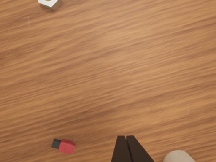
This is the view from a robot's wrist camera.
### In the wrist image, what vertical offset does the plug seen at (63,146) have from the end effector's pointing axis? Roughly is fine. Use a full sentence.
In the gripper's frame, the plug seen at (63,146) sits relative to its pointing line, up or down, at 9 centimeters down.

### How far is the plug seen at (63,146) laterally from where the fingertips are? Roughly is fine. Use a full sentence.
With respect to the gripper tips, the lateral displacement of the plug seen at (63,146) is 8 centimeters left.

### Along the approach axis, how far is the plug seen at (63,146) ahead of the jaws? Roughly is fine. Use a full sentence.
The forward offset of the plug seen at (63,146) from the gripper's fingertips along the gripper's axis is 10 centimeters.

